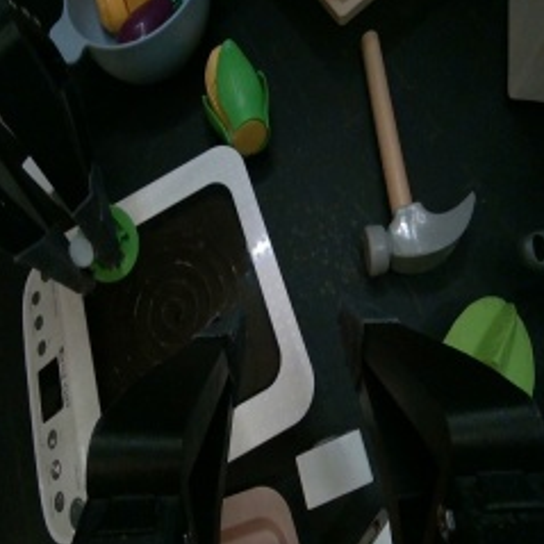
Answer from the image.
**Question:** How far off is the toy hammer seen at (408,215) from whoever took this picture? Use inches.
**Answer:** The camera is 9.6 in from the toy hammer seen at (408,215).

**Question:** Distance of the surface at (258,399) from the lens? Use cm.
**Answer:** It's 23.3 cm away.

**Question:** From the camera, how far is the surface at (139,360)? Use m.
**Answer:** Roughly 0.247 m.

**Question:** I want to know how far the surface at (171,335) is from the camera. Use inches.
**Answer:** Estimated at 9.6 in.

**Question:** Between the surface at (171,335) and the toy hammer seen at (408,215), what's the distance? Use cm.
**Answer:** The distance is about 17.4 cm.

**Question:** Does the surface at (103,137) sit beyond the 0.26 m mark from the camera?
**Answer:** yes

